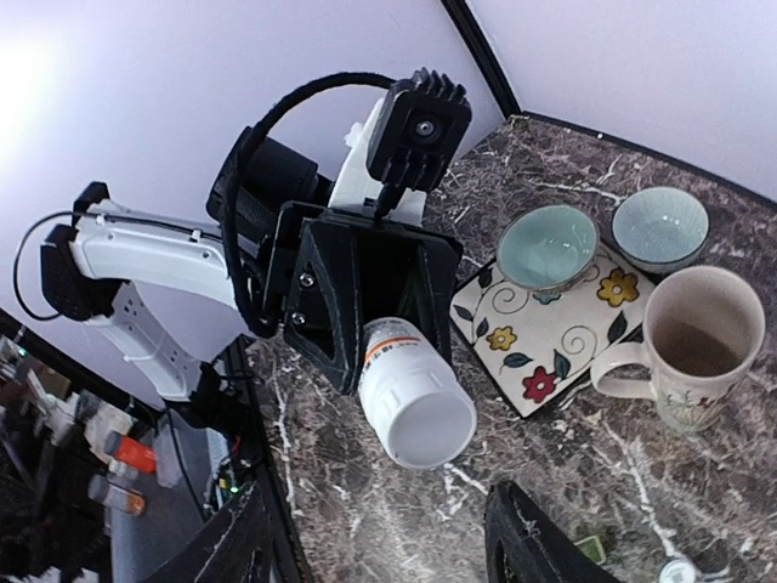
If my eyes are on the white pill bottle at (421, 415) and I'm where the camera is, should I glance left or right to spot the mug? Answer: Right.
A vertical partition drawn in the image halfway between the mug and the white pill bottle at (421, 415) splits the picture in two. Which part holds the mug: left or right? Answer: Right.
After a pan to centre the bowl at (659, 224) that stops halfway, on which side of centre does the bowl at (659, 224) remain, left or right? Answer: Right.
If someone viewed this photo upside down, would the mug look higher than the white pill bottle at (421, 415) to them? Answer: No.
